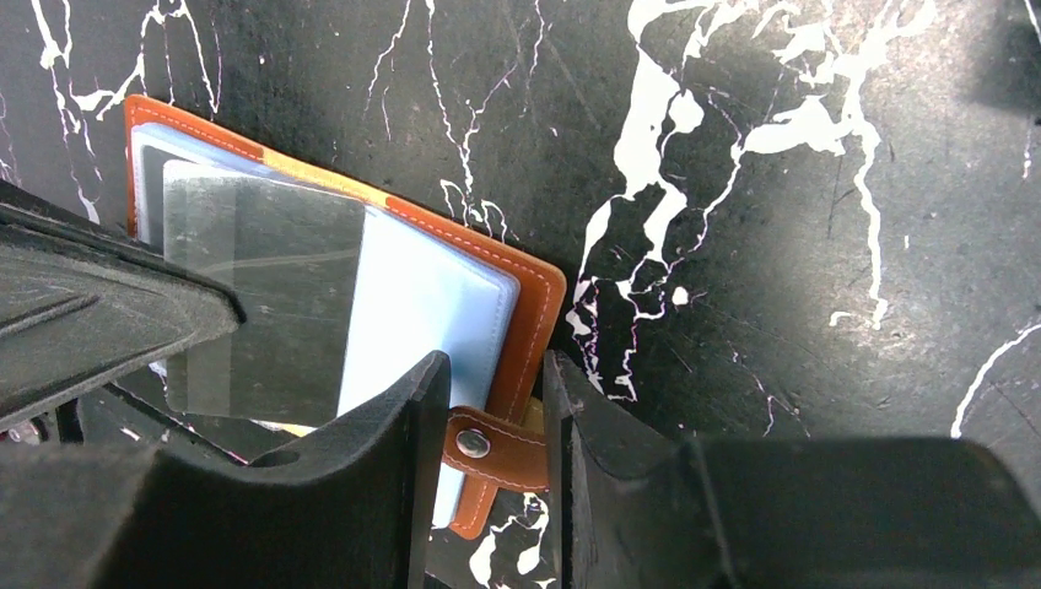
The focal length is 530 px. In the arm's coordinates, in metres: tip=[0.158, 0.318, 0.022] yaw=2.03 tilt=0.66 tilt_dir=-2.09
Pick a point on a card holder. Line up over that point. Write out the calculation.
Card holder: at (540, 279)
Going straight down, the gripper lands at: (493, 362)
Error right in the picture ≈ 0.012 m
Error up in the picture ≈ 0.025 m
Picture right, in the arm's axes = (cos(yaw), sin(yaw)) = (cos(2.03), sin(2.03)) = (-0.443, 0.896)
Picture up, in the arm's axes = (-sin(yaw), cos(yaw)) = (-0.896, -0.443)
Move = error right × picture right + error up × picture up = 0.012 × (-0.443, 0.896) + 0.025 × (-0.896, -0.443) = (-0.028, 0.000) m
Target = tip + move = (0.158, 0.318) + (-0.028, 0.000) = (0.130, 0.318) m
Length of the move = √((-0.028)² + 0.000²) = 0.028 m
Lined up before the move (within 0.02 m)? 0.028 ≥ 0.02, so no
